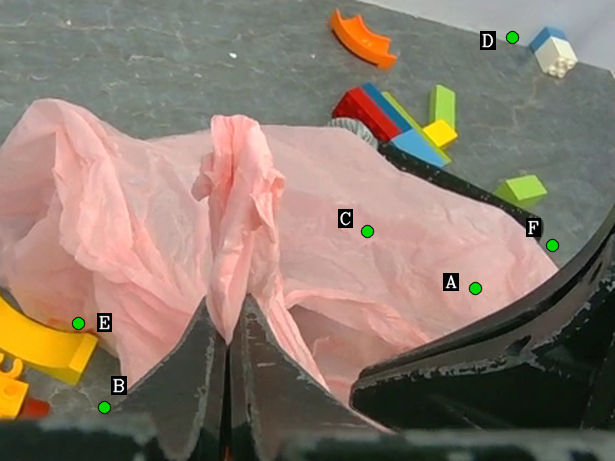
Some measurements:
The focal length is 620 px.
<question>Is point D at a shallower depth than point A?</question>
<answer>no</answer>
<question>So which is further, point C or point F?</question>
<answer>point F</answer>
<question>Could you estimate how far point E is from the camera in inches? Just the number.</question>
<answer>14.0</answer>
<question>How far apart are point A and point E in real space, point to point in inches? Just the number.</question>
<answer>9.2</answer>
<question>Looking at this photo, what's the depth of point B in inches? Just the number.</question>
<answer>14.5</answer>
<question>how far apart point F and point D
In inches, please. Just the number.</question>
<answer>14.2</answer>
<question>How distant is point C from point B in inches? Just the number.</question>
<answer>7.5</answer>
